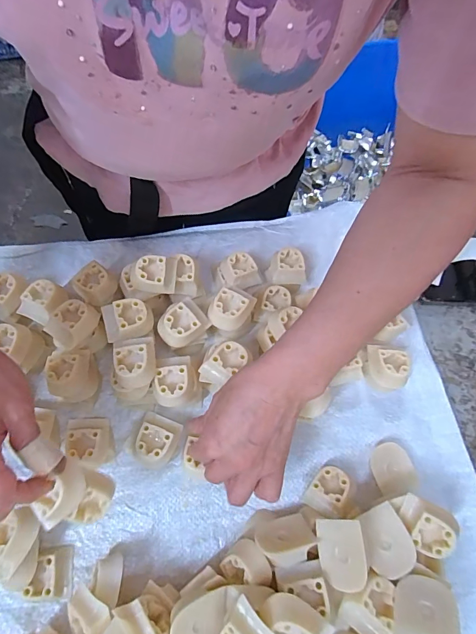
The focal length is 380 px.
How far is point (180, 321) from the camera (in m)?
0.360
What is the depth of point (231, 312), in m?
0.367
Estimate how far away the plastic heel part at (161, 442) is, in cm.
35.9
